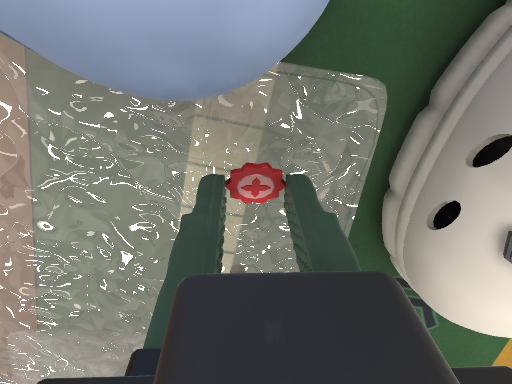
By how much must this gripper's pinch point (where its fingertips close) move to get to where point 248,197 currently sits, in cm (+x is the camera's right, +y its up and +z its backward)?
(-0.3, -0.3, 0.1)

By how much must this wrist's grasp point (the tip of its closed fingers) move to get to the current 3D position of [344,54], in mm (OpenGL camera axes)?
(42, 64, -2)

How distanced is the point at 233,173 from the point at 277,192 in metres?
0.02

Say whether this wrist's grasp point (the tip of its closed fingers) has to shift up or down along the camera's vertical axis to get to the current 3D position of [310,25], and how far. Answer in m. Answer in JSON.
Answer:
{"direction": "up", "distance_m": 0.053}

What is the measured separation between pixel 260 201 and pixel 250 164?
0.081 feet

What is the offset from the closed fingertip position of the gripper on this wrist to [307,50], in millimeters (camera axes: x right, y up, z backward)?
(25, 66, 0)

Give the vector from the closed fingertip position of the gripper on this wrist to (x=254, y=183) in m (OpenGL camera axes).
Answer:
(0.000, 0.003, 0.010)

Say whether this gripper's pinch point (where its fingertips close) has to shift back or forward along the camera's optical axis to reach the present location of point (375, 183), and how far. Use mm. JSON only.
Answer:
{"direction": "forward", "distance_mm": 31}

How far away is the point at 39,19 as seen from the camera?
3.70 inches

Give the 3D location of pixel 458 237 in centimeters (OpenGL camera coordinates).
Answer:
(8.1, -1.8, -14.4)

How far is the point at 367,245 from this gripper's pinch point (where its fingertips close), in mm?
89

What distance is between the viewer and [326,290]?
4.7 centimetres

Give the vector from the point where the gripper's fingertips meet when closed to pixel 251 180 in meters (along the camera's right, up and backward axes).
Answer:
(-0.002, 0.004, 0.011)

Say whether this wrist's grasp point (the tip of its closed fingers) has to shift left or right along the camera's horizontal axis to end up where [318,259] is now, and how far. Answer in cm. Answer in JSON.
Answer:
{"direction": "right", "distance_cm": 1.9}

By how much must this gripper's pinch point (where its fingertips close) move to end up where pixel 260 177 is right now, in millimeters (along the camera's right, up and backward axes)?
(2, 6, 12)

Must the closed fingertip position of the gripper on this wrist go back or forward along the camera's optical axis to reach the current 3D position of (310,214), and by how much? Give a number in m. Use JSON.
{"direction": "back", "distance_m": 0.039}

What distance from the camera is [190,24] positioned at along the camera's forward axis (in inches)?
3.78

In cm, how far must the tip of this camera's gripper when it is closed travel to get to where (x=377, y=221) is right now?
8.4

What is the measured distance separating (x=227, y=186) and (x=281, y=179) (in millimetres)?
24

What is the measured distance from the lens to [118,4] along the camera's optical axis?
9.0 cm
